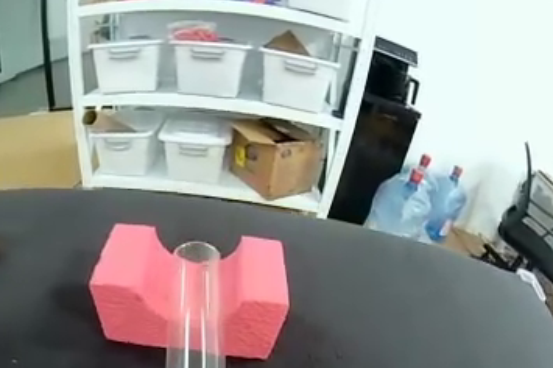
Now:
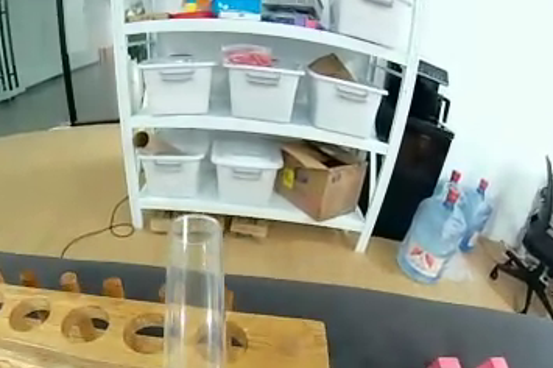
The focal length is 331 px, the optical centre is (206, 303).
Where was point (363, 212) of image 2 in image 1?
[320, 192]
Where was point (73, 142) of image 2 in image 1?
[47, 126]
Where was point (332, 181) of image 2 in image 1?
[281, 157]
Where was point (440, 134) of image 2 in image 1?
[405, 114]
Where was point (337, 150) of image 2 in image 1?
[291, 128]
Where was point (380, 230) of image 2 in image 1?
[338, 211]
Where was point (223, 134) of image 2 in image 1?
[178, 114]
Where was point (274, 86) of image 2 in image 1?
[219, 61]
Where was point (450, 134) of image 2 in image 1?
[417, 114]
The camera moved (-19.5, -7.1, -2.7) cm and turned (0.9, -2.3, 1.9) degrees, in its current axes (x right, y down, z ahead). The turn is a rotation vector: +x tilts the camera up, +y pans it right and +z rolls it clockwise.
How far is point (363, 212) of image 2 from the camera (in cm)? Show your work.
Match in image 1: (320, 192)
Lens distortion: too large to triangulate
Depth ≈ 155.6 cm
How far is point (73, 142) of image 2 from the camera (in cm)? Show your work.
Match in image 1: (47, 126)
Lens distortion: too large to triangulate
Depth ≈ 254.3 cm
